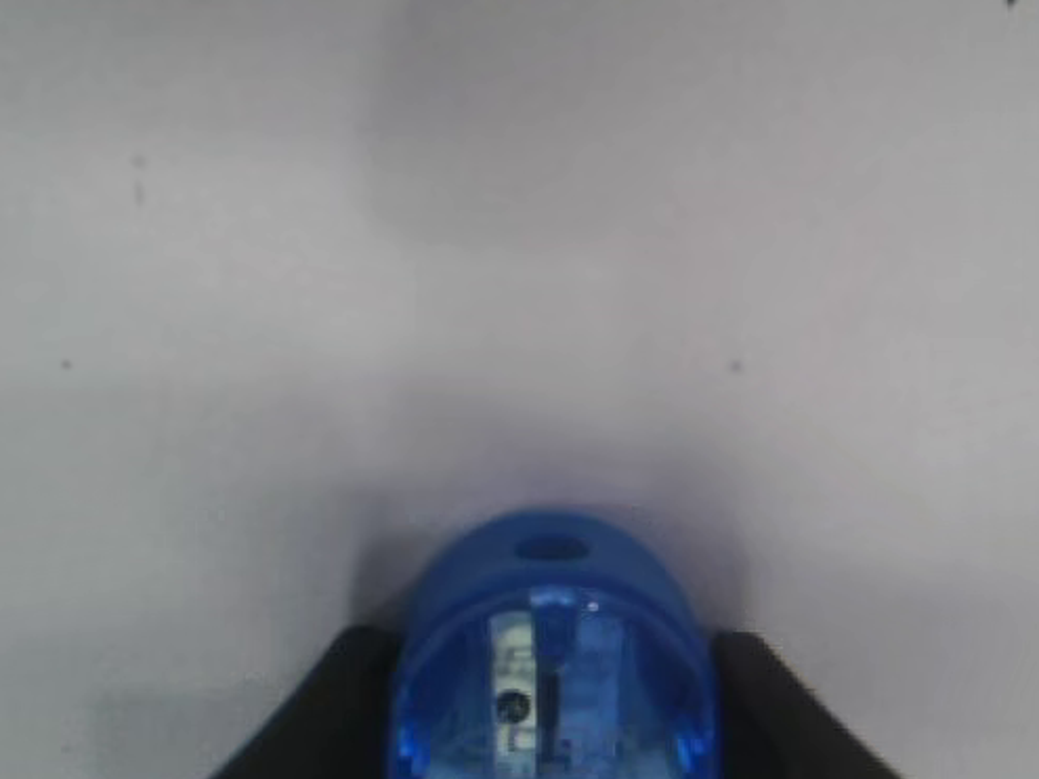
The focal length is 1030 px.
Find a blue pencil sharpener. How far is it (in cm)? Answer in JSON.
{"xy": [553, 754], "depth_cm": 10.7}
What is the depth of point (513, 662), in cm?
10.4
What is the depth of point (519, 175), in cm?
10.6
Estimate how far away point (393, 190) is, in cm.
10.6
